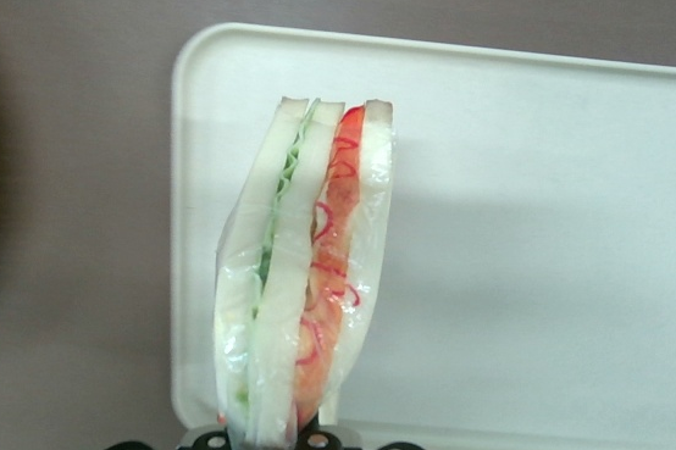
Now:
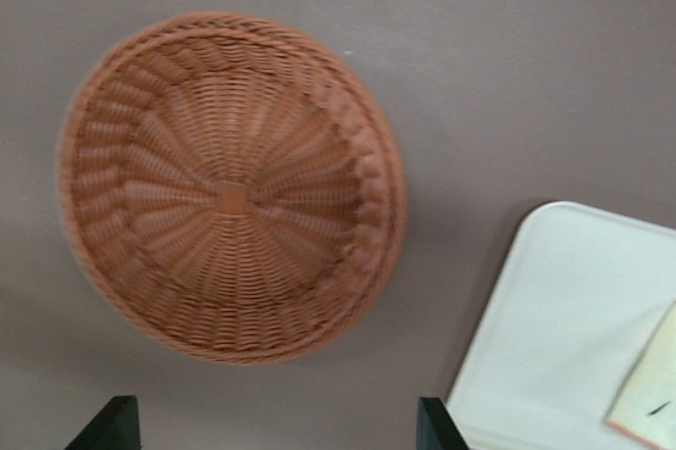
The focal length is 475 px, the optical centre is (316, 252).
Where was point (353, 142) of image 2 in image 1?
out of view
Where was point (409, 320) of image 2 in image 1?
[85, 269]
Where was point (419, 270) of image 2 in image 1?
[68, 188]
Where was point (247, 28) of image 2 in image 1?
out of view
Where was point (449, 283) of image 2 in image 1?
[120, 200]
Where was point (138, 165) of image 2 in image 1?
out of view
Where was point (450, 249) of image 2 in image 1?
[101, 146]
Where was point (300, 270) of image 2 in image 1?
out of view
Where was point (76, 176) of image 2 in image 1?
out of view
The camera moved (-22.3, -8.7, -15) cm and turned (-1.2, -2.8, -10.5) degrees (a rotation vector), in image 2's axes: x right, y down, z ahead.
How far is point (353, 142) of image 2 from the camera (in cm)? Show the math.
Same point in image 1: out of view, so can't triangulate
Estimated depth ≈ 38.8 cm
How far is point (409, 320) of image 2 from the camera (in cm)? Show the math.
Same point in image 1: (85, 269)
Lens distortion: small
With the camera's turn undone = (85, 269) rotated by (1.2, 2.8, 10.5) degrees = (115, 219)
Shift in x = 115 − 409 = -294 px
Pixels from centre = 115 − 316 = -201 px
Depth = (focal length × move right − pixels from centre × move ahead) / shift = (475 × (-22.3) − (-201) × (-15)) / (-294) = (-10592.5 − 3015) / (-294) = -13607.5 / (-294) = 46.3 cm
